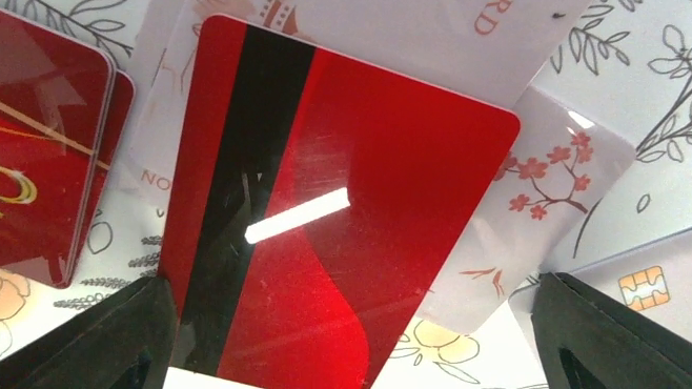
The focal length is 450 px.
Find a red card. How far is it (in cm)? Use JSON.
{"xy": [333, 149], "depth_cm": 8.0}
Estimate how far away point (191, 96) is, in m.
0.076
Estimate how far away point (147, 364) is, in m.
0.086
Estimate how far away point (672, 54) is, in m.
0.073
